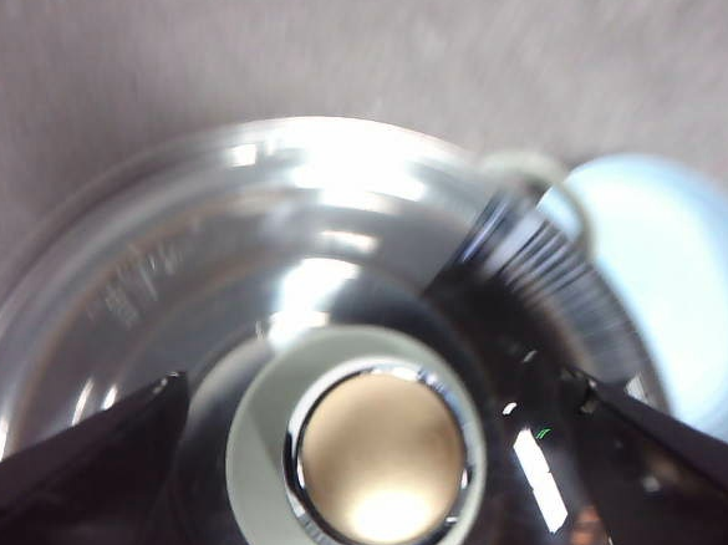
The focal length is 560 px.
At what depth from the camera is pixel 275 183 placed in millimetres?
220

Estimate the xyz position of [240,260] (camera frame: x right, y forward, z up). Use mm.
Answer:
(-49, 226, 5)

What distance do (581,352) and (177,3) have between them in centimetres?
33.6

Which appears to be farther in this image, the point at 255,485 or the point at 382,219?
the point at 382,219

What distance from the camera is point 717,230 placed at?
1.311 ft

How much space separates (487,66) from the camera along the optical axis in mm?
413

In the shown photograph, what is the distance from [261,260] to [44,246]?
7.6cm

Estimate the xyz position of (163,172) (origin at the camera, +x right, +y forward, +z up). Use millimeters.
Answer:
(-71, 202, 35)

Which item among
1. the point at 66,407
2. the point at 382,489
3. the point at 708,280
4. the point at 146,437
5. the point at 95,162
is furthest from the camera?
the point at 708,280

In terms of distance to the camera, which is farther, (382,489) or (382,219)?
(382,219)

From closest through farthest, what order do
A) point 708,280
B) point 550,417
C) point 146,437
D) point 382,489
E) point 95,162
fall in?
1. point 146,437
2. point 382,489
3. point 550,417
4. point 95,162
5. point 708,280

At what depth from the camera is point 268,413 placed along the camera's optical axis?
5.77 inches

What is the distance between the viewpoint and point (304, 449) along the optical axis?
0.429ft

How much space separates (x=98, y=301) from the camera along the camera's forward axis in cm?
19.4

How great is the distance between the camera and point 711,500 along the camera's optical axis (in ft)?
0.27

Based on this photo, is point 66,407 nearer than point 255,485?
No

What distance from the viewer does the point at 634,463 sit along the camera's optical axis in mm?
100

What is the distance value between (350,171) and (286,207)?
0.096 feet

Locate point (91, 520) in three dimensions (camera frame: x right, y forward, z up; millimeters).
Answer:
(-44, 93, -40)

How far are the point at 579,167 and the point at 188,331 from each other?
0.990ft

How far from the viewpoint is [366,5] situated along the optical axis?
0.41 meters

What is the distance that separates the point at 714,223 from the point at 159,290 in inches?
14.92

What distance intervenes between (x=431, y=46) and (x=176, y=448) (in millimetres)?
362
